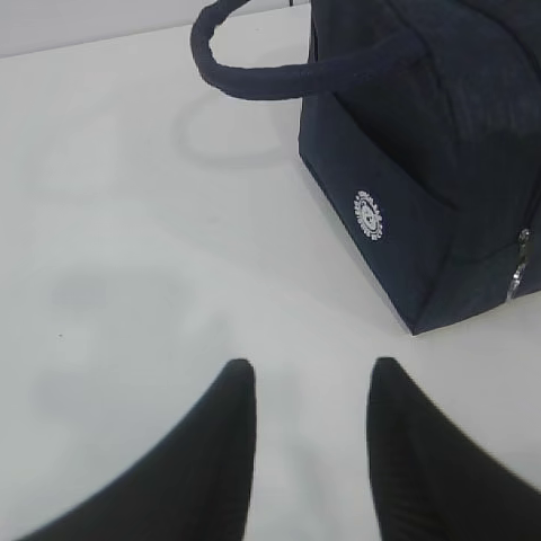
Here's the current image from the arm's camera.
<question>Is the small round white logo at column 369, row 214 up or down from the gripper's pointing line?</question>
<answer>Down</answer>
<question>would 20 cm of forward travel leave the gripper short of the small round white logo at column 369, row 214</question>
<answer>Yes</answer>
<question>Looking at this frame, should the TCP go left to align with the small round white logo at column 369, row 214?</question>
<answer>No</answer>
